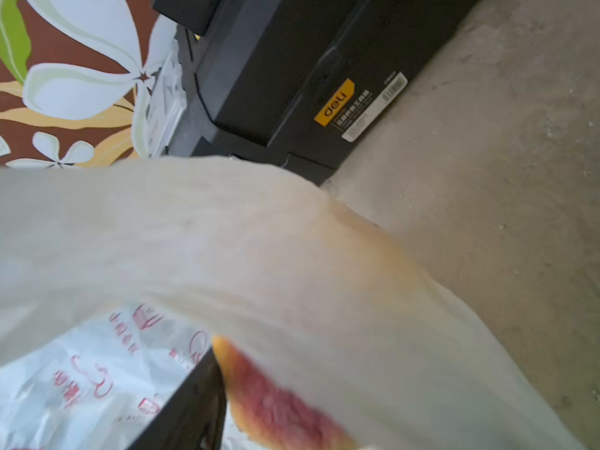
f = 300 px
Horizontally, the plastic bag at <395, 375> is offset from the gripper to the right.
